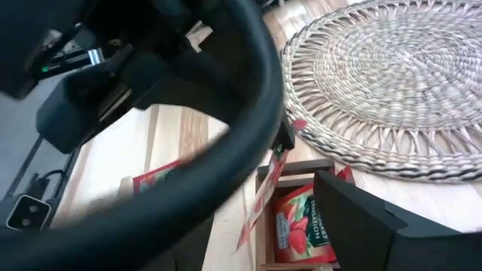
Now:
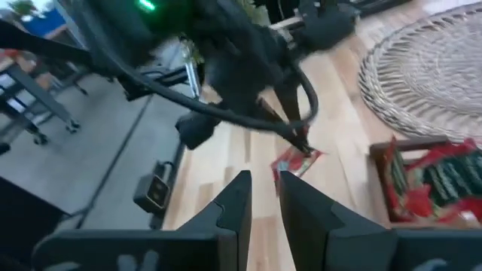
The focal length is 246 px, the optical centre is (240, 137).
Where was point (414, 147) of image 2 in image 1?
[299, 171]
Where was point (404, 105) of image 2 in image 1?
[310, 108]
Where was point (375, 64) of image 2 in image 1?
[291, 57]
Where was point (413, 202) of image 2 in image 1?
[292, 234]
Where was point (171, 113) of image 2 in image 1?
hidden
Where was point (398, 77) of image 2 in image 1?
[309, 75]
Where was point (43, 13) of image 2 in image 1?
out of view
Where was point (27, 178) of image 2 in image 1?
out of view
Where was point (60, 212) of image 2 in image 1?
out of view
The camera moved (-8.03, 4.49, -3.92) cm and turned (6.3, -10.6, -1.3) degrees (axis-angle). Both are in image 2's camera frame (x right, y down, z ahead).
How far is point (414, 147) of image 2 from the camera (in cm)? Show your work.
Same point in image 1: (299, 171)
Lens distortion: small
Without the rotation = (299, 171) rotated by (-6.3, 10.6, 1.3) degrees = (351, 204)
Disparity in x = 351 - 414 = -63 px
Pixels from centre = 351 - 240 = 111 px
Depth = (focal length × move right - pixels from centre × move ahead) / disparity = (246 × (-8.03) - 111 × (-3.92)) / (-63) = (-1975.38 - (-435.12)) / (-63) = -1540.26 / (-63) = 24.4 cm
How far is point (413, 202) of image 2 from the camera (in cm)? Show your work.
Same point in image 1: (292, 234)
Lens distortion: small
Without the rotation = (292, 234) rotated by (-6.3, 10.6, 1.3) degrees = (344, 276)
Disparity in y = 276 - 202 = 74 px
Pixels from centre = 276 - 137 = 139 px
Depth = (focal length × move down - pixels from centre × move ahead) / disparity = (246 × 4.49 - 139 × (-3.92)) / 74 = (1104.54 - (-544.88)) / 74 = 1649.42 / 74 = 22.3 cm
